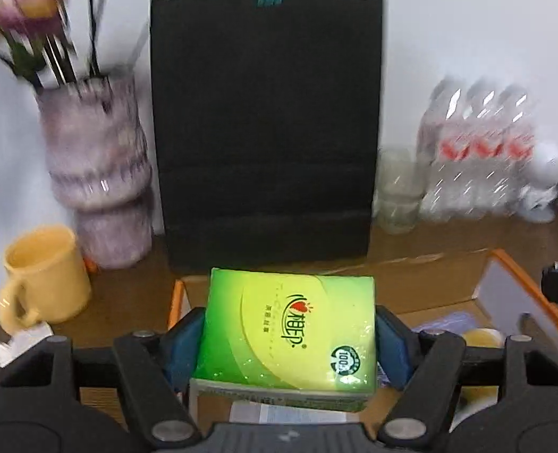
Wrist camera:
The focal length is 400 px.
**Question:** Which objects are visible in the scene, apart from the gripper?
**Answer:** Tissue pack, cardboard box, yellow mug, vase with flowers, clear bottles, glass, black panel

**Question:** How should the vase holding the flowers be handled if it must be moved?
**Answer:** Grip its body gently and keep it upright.

**Question:** How far is the green tissue pack at x=287, y=332 from where the picture was taken? Tell me briefly.
**Answer:** 12.9 centimetres or so.

**Question:** At what distance from the camera does the cardboard box at x=495, y=281 appear? Tell me briefly.
**Answer:** Close to 37.4 centimetres.

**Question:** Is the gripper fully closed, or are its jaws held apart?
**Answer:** The jaws are held apart, with an object between them.

